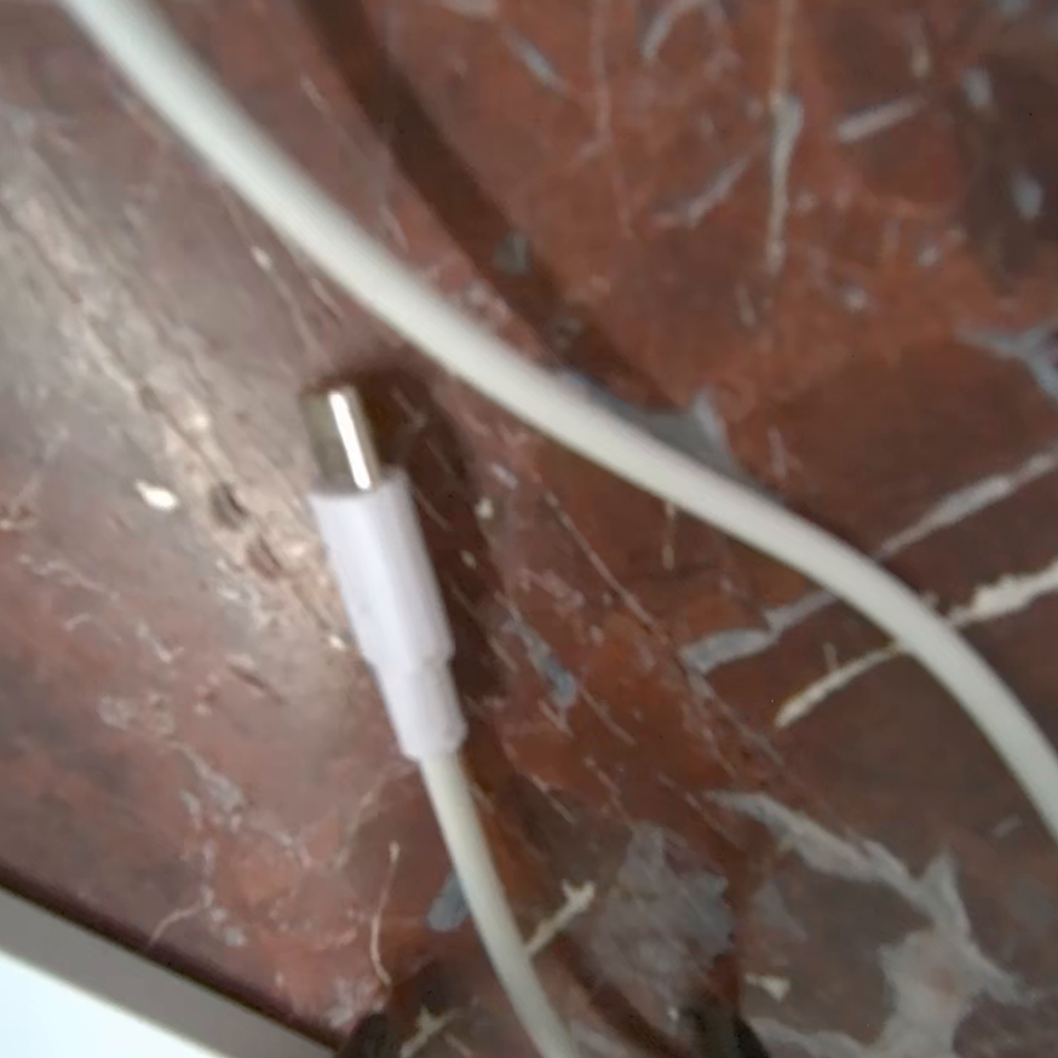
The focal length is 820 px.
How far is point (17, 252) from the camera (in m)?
0.066
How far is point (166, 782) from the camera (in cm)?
8.5
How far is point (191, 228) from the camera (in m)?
0.064
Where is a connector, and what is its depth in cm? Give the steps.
Location: (366, 515)
Edge pixels: (323, 387), (446, 755)
Size in pixels = sqrt((446 - 323)^2 + (755 - 387)^2) = 388 px
Real size: about 3.2 cm
Depth = focal length * real size / size in pixels = 820 * 3.2 / 388 = 6.8 cm
